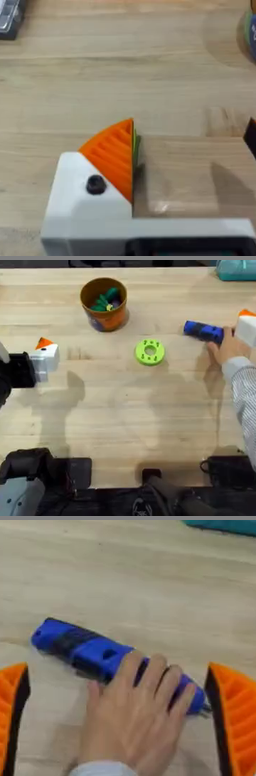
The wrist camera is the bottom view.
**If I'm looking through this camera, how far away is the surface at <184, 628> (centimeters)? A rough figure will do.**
Around 51 cm.

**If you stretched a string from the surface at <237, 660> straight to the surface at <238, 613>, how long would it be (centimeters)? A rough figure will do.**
7 cm or so.

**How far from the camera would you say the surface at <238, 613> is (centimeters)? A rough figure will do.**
Close to 53 cm.

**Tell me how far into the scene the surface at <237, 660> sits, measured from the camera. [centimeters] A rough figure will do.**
It's about 51 cm away.

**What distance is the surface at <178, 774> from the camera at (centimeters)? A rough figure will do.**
Depth: 48 cm.

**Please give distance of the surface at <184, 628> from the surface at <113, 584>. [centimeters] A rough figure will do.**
I'd say 11 cm.

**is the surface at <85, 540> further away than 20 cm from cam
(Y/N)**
Y

